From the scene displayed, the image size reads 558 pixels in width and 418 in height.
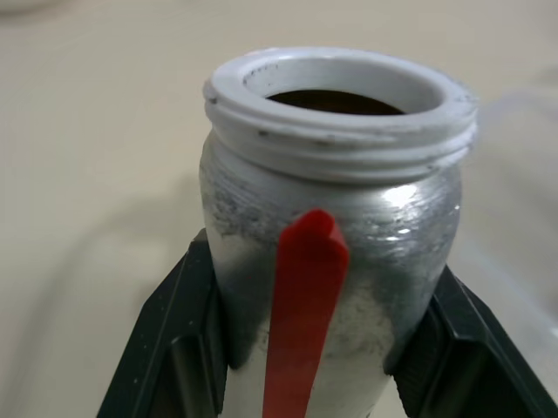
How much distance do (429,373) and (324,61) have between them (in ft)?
0.202

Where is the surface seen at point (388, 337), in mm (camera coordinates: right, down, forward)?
(20, 23, 62)

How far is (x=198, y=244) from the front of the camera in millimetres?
75

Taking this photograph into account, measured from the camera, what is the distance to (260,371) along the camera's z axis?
0.066m

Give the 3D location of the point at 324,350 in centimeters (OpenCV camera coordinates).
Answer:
(0.8, 2.5, 6.1)

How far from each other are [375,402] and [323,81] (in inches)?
2.86

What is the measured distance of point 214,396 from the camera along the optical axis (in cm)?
6.5

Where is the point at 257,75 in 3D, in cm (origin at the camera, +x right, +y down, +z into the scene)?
(-0.4, -2.5, 6.3)

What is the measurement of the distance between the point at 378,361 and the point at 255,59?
6.2 centimetres

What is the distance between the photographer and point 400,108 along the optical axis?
0.066m

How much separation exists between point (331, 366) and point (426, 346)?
0.058 ft

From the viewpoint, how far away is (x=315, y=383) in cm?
6.5

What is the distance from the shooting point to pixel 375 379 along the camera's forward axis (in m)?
0.069

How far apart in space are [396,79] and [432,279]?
0.124 ft

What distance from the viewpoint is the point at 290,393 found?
6.7cm

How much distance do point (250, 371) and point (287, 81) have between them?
0.058 meters

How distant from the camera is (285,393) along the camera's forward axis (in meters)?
0.067

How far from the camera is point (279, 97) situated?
0.068 metres
